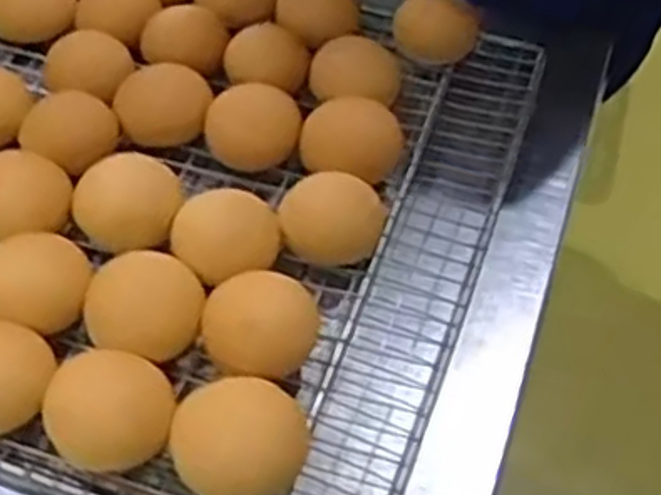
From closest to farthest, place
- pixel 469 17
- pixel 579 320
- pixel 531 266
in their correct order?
pixel 531 266, pixel 469 17, pixel 579 320

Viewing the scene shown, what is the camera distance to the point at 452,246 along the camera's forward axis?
0.763 m

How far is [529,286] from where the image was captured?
0.744m

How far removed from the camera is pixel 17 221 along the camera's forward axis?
748 mm

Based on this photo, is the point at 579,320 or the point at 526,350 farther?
the point at 579,320

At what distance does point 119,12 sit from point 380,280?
36.7 centimetres

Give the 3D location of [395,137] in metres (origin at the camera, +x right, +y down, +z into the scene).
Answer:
(0.051, -0.086, 0.798)

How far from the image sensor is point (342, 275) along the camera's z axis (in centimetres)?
72.6

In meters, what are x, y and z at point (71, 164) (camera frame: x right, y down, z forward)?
(-0.202, -0.065, 0.785)

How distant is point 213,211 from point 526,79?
0.318 metres

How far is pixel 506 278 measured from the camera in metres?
0.746

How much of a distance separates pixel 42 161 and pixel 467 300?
32.8 centimetres

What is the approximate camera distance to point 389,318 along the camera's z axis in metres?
0.714

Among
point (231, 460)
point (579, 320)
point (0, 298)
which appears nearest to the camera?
point (231, 460)

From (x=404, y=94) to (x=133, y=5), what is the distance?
0.259m

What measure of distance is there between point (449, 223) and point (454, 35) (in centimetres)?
19.2

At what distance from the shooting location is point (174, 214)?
71.5 cm

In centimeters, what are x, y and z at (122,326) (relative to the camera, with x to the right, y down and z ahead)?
(-14.0, 5.3, 68.6)

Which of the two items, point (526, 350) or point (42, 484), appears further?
point (526, 350)

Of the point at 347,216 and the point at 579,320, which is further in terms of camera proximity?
the point at 579,320

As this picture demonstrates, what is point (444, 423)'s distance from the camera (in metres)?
0.654

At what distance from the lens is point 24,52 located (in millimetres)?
879

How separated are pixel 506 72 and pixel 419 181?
153 mm
